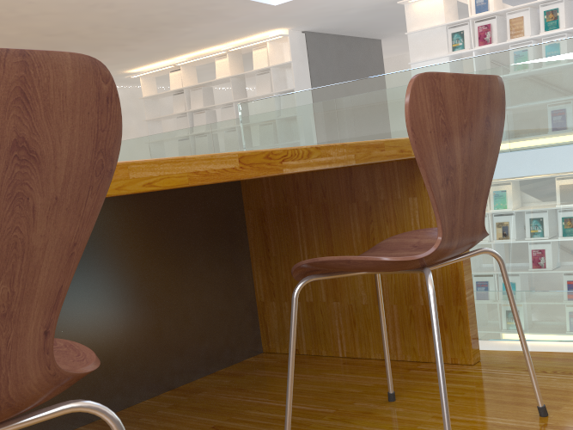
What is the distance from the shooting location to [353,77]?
35.2ft

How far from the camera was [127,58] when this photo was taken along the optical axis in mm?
10222

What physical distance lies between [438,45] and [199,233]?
6731 mm

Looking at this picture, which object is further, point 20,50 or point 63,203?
point 63,203

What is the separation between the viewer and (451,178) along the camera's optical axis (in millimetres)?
1322

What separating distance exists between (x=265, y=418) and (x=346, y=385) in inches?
10.9

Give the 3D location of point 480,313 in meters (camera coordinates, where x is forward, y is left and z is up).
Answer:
(2.09, -0.54, -0.27)

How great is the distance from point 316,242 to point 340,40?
8.66 metres

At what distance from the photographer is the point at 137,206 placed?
2.07 metres

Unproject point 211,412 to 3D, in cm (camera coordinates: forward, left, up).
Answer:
(186, 18, -49)

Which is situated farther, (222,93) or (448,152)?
(222,93)

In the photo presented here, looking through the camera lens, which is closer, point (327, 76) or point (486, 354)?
point (486, 354)

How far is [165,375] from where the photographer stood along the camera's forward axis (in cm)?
210

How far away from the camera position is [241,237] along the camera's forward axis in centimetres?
239

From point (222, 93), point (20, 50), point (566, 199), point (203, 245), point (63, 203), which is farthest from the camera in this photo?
point (222, 93)

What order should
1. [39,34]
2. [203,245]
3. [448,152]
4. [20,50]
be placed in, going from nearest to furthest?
[20,50] < [448,152] < [203,245] < [39,34]

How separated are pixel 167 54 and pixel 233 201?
8366 mm

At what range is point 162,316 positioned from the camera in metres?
2.11

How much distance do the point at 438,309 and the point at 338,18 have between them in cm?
779

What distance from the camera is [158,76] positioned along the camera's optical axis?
11610mm

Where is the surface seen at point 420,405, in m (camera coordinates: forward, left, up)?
(1.71, -0.30, -0.43)

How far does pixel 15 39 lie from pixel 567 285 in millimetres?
8111

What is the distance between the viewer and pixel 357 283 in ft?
7.13
